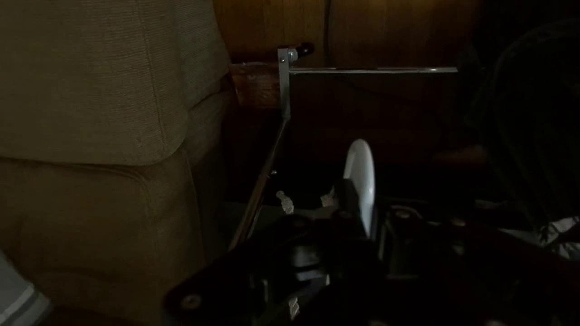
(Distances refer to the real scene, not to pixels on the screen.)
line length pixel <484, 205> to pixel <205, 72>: 617 millimetres.
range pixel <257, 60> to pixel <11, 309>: 857 millimetres.
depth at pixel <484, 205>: 567 millimetres.
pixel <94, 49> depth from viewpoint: 445 millimetres.
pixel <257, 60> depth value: 870 millimetres.
